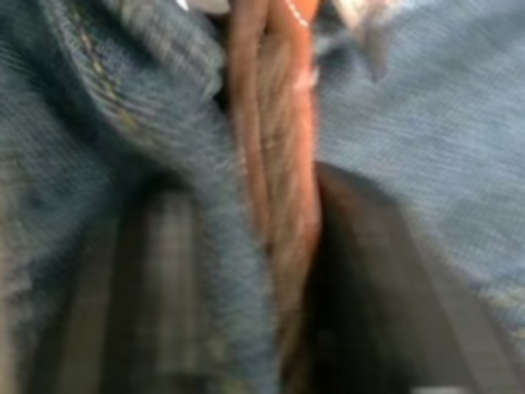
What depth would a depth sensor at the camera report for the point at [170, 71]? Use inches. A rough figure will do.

Roughly 3 inches.

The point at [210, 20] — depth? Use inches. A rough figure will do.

Roughly 3 inches.

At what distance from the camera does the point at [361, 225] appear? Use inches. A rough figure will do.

Roughly 3 inches.

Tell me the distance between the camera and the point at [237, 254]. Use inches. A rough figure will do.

Roughly 3 inches.

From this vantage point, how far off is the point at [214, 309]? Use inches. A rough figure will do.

Roughly 3 inches.

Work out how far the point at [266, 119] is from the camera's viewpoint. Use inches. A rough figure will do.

Roughly 3 inches.

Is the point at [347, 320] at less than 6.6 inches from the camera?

Yes.

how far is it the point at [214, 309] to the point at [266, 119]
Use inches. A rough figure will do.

Roughly 1 inch.

